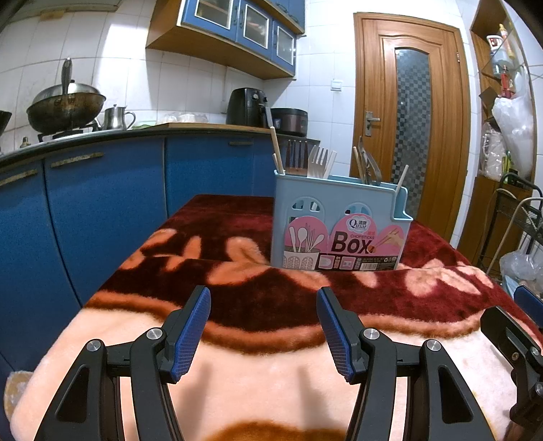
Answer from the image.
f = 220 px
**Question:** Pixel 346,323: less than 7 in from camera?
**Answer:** yep

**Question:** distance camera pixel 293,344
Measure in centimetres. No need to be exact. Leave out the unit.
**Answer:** 16

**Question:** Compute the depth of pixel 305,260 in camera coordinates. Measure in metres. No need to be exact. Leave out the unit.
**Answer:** 0.26

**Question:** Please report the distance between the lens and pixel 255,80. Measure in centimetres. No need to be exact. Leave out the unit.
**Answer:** 155

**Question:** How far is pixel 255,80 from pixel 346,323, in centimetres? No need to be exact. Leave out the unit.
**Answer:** 189

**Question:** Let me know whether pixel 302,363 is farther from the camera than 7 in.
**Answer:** nope

